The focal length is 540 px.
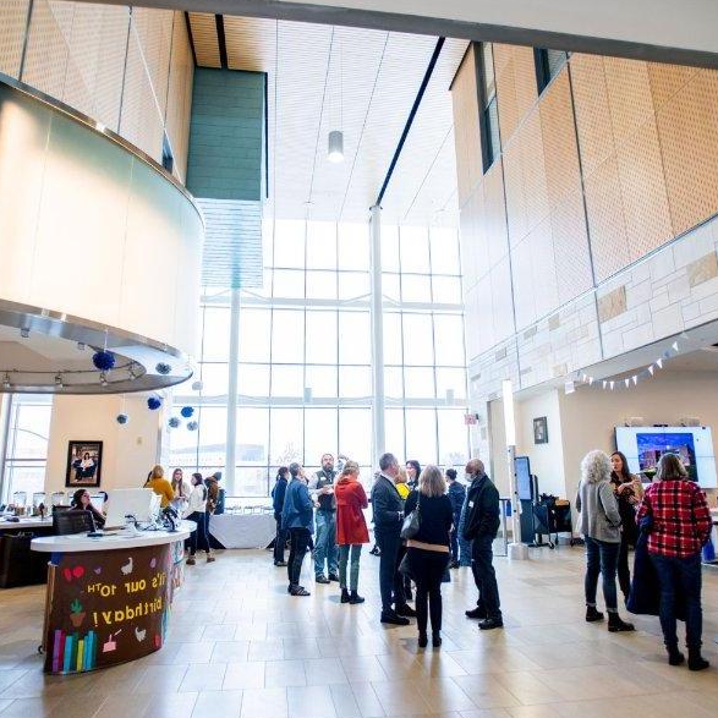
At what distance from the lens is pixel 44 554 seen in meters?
7.14

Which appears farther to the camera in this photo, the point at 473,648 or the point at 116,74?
the point at 116,74

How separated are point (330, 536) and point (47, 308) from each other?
476 centimetres

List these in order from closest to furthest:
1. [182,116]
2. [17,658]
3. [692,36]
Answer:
[692,36]
[17,658]
[182,116]

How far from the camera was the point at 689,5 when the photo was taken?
2049mm

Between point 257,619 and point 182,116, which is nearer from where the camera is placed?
point 257,619

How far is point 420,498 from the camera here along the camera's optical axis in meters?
4.33

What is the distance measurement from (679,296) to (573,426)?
4.48 m

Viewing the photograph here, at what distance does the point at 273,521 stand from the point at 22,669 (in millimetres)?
7009

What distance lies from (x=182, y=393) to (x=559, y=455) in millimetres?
11185

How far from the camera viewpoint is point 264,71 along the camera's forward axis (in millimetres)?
11498

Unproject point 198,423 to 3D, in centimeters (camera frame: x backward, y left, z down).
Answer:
(-1648, 492, 199)

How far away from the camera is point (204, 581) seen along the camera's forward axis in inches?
280

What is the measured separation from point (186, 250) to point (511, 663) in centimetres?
448

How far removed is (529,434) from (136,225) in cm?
914

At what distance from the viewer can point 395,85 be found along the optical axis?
11939 millimetres

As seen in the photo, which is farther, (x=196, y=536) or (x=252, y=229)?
(x=252, y=229)

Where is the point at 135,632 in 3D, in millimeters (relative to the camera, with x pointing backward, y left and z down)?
(-4004, 1668, 2041)

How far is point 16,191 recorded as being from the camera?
11.8 feet

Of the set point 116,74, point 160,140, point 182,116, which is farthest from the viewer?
point 182,116

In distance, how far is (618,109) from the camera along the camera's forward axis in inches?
281

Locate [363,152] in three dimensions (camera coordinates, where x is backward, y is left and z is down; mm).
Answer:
(-14095, -127, -5424)

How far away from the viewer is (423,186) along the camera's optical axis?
52.5ft
